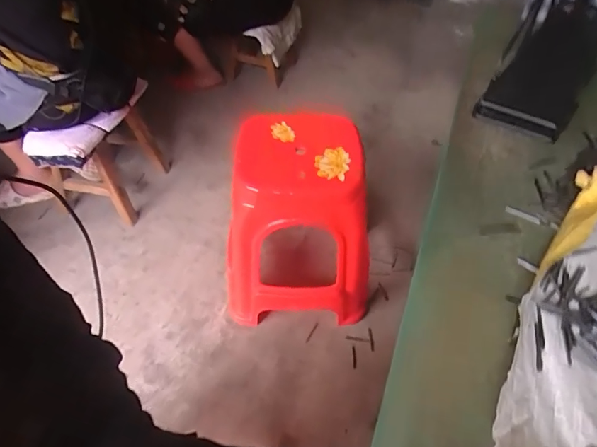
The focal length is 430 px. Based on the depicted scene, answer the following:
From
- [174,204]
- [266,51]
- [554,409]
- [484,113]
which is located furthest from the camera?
[266,51]

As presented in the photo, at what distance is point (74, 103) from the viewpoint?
1154 millimetres

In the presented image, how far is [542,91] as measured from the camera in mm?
1146

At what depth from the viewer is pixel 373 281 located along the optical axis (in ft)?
4.39

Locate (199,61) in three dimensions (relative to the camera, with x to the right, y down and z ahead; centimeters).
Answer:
(-48.3, -78.8, 207.2)

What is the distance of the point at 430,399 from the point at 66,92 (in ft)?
3.72

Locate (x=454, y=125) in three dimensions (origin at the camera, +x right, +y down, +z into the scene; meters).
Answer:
(0.339, -0.214, 0.927)

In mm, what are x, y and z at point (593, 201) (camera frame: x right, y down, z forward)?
(460, -34, 664)

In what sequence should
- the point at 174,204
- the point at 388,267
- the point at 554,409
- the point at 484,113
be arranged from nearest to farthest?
the point at 554,409 < the point at 484,113 < the point at 388,267 < the point at 174,204

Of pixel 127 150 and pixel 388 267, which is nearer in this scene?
pixel 388 267

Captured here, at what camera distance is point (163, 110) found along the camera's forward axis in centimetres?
201.2

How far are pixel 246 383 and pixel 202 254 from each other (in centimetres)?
49.8

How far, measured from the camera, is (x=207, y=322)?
4.043 feet

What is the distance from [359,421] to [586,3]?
1270 mm

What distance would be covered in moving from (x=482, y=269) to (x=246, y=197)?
0.54 metres

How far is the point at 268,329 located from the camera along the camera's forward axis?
1.21m

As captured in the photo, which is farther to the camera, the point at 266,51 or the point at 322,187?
the point at 266,51

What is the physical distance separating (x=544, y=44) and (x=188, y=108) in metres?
1.48

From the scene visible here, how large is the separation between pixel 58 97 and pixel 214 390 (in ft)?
2.93

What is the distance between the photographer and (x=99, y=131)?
1233 millimetres

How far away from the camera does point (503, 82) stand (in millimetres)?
1418

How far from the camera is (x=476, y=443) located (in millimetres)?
454

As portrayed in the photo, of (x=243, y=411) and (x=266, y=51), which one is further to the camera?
(x=266, y=51)
